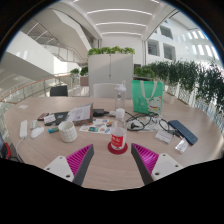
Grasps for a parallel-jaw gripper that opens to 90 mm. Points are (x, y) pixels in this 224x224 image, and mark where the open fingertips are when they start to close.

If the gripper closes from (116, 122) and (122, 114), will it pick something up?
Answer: Yes

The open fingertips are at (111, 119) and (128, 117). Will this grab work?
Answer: Yes

